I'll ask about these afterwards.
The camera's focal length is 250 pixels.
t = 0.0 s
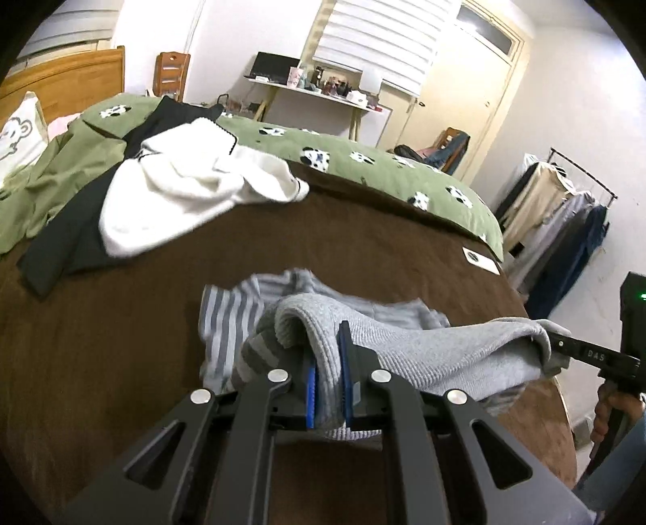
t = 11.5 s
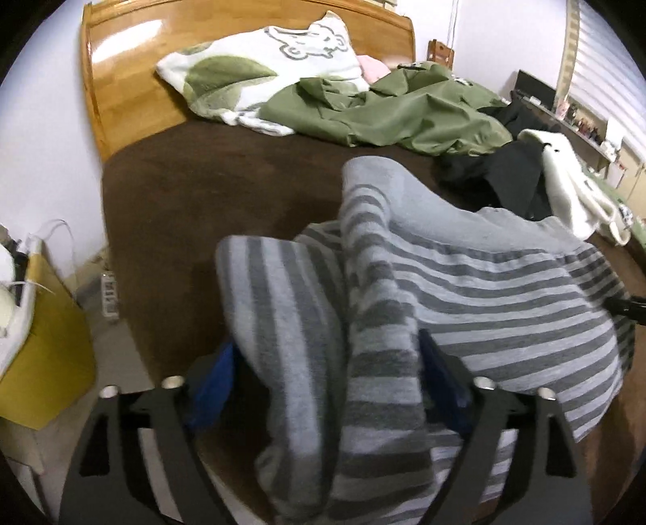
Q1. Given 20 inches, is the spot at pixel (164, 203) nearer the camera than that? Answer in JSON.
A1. {"result": true}

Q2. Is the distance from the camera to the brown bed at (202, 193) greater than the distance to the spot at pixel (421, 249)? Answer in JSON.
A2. {"result": true}

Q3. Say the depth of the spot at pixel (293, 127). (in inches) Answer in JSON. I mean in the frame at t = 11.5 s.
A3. {"result_in": 17.0}

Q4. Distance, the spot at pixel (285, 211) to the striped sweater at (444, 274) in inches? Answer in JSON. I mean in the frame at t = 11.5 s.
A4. {"result_in": 7.1}

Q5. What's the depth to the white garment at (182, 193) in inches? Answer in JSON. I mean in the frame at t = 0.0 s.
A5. {"result_in": 16.9}

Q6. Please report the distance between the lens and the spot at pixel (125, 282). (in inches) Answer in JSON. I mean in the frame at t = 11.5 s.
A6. {"result_in": 7.4}

